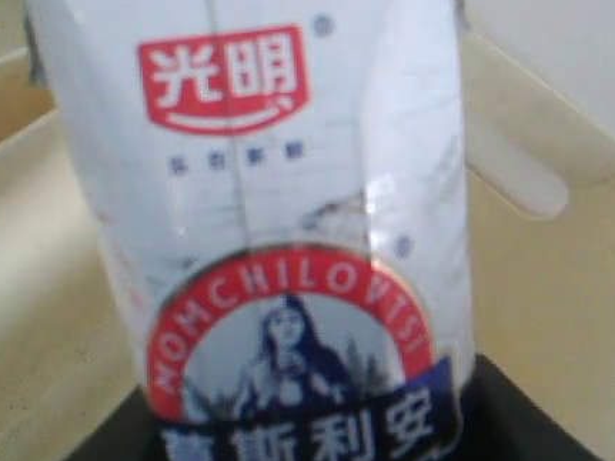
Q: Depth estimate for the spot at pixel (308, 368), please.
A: 7.7 centimetres.
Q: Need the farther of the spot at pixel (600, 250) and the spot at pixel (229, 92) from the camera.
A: The spot at pixel (600, 250).
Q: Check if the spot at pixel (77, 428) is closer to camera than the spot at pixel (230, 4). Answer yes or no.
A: No.
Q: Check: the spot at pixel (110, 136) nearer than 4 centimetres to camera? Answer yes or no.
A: No.
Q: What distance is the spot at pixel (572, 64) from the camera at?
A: 23.9 centimetres.
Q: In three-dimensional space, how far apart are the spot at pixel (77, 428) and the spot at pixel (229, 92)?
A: 23.9 centimetres.
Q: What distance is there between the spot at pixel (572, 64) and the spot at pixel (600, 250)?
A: 6.8 centimetres.
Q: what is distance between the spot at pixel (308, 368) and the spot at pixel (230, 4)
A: 3.9 centimetres.
